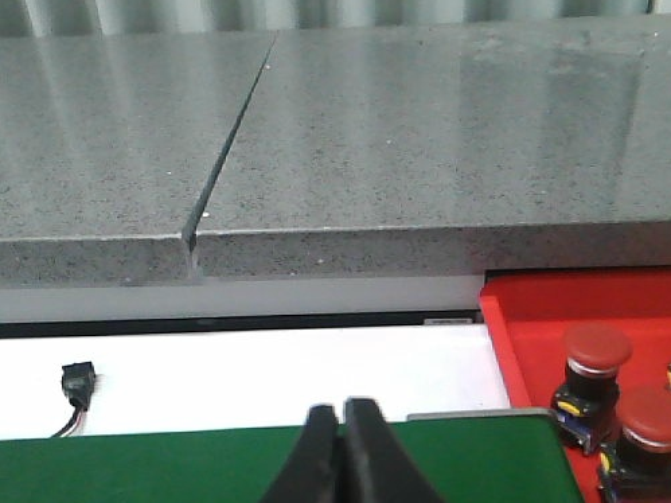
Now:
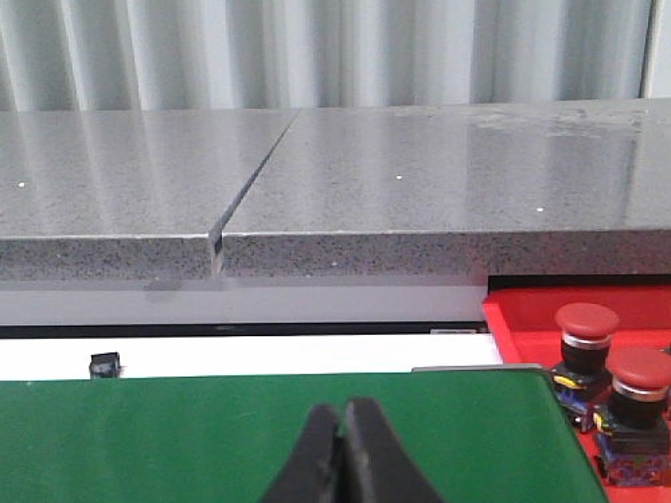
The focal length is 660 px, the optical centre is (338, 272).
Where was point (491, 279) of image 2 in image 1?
[489, 271]
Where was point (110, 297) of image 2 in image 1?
[80, 295]
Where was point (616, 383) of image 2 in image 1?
[626, 430]
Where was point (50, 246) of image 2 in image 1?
[7, 249]
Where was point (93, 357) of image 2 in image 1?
[65, 368]
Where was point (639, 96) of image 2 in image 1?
[649, 9]
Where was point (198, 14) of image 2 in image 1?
out of view
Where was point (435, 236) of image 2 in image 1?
[429, 230]
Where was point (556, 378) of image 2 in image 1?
[559, 404]
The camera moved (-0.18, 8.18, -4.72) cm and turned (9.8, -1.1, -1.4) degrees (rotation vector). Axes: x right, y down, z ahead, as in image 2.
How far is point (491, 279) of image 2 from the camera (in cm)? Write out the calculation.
In image 1: (489, 271)
Lens distortion: small
With the camera's turn undone = (489, 271) rotated by (-9.8, 1.1, 1.4) degrees = (503, 389)
Disparity in y = 389 - 279 = 110 px
Pixels from centre = 389 - 272 = 117 px
Depth = (focal length × move down - pixels from centre × move ahead) / disparity = (660 × 8.18 - 117 × (-4.72)) / 110 = (5398.8 - (-552.24)) / 110 = 5951.04 / 110 = 54.1 cm
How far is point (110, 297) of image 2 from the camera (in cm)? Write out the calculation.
In image 1: (80, 295)
Lens distortion: small
With the camera's turn undone = (80, 295) rotated by (-9.8, 1.1, 1.4) degrees = (88, 403)
Disparity in y = 403 - 297 = 106 px
Pixels from centre = 403 - 272 = 131 px
Depth = (focal length × move down - pixels from centre × move ahead) / disparity = (660 × 8.18 - 131 × (-4.72)) / 106 = (5398.8 - (-618.32)) / 106 = 6017.12 / 106 = 56.8 cm
